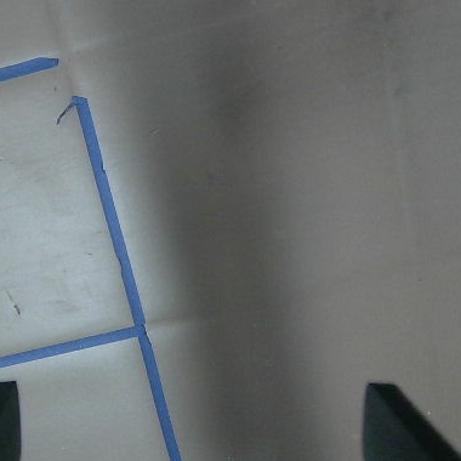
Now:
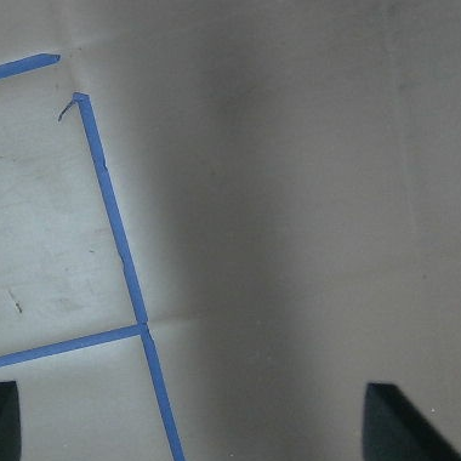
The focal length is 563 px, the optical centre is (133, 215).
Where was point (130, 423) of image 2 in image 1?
[127, 425]
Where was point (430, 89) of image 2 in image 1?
[425, 93]
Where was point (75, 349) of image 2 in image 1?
[73, 351]
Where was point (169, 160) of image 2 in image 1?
[166, 163]
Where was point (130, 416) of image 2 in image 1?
[127, 418]
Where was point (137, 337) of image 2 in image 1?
[135, 339]
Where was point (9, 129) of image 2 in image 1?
[8, 132]
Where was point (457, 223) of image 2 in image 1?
[453, 226]
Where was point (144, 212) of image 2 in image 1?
[142, 215]
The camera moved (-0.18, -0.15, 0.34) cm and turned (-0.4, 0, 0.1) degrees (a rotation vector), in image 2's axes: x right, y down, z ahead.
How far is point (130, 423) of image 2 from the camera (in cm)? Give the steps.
In image 1: (127, 425)
Lens distortion: small
Without the rotation = (127, 425) rotated by (0.4, 0, -0.1) degrees = (127, 421)
Parallax in x = 127 - 130 = -3 px, too small to triangulate
Estimated depth ≈ 50.4 cm
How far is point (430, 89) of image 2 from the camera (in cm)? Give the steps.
In image 1: (425, 93)
Lens distortion: small
Without the rotation = (425, 93) rotated by (0.4, 0, -0.1) degrees = (425, 88)
Parallax in x = 425 - 430 = -5 px, too small to triangulate
Estimated depth ≈ 43.4 cm
